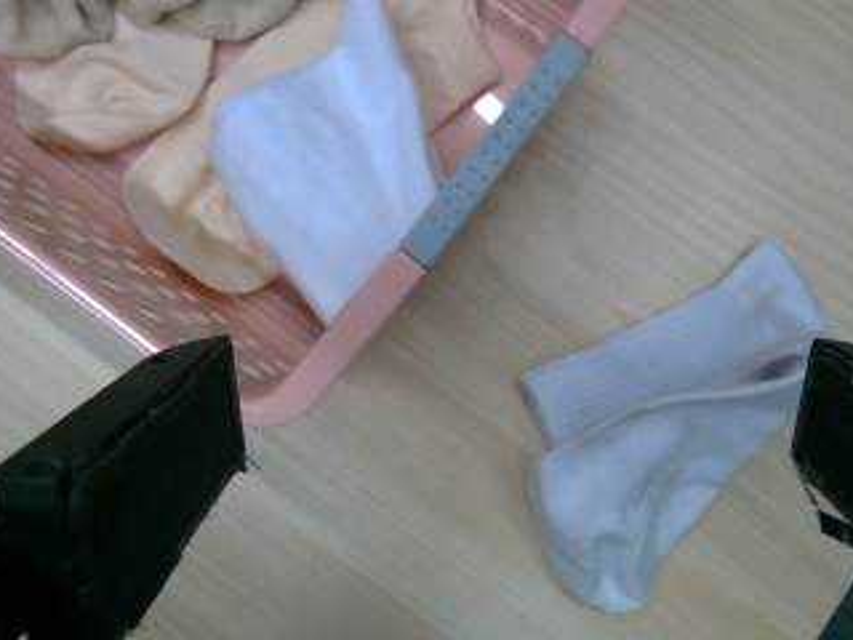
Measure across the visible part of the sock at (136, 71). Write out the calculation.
Actual span ≈ 8.0 cm
Endpoints: (26, 127), (202, 39)
Span in the image = √((202 − 26)² + (127 − 39)²) = 197 px
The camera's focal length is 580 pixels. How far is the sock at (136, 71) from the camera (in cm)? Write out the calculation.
Depth = focal length × actual span / span in the image = 580 × 8.0 / 197 = 23.6 cm
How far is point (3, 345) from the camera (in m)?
0.240
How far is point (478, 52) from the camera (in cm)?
24.1
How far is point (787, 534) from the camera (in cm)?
23.9
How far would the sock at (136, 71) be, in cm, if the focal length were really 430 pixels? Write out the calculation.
Depth = focal length × actual span / span in the image = 430 × 8.0 / 197 = 17.5 cm
